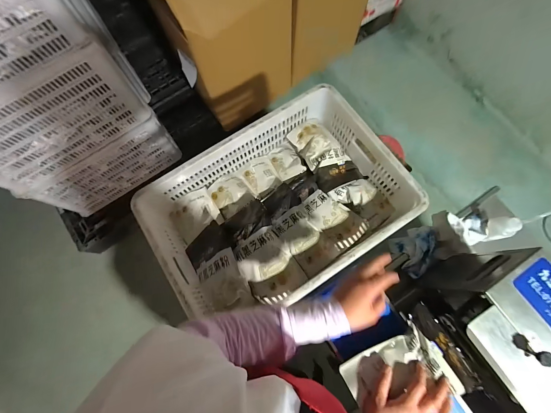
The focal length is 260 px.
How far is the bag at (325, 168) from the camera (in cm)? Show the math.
Endpoints: (297, 125), (361, 205)
Physical size ~ 30.6 cm
Apparent size = sqrt((361 - 297)**2 + (205 - 125)**2) = 102 px
Distance from the camera = focal length * physical size / apparent size = 260 * 30.6 / 102 = 78.0 cm
